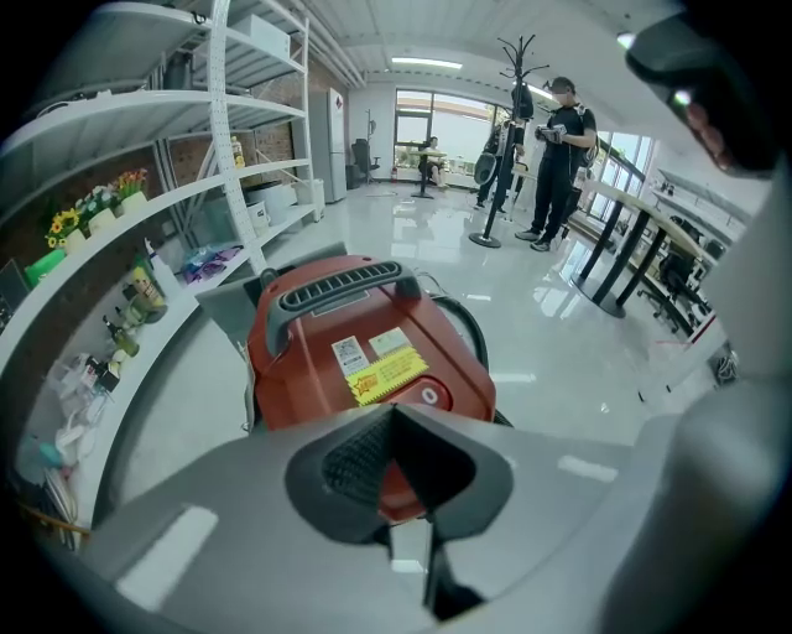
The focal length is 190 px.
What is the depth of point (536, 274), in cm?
108.5
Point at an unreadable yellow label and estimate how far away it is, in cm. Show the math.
Location: (386, 375)
Endpoints: (353, 392), (420, 358)
Size in pixels = sqrt((420 - 353)^2 + (392 - 358)^2) = 75 px
Physical size: about 5.3 cm
Distance from the camera = focal length * physical size / size in pixels = 190 * 5.3 / 75 = 13.4 cm
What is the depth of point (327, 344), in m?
0.138
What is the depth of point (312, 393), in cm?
11.6
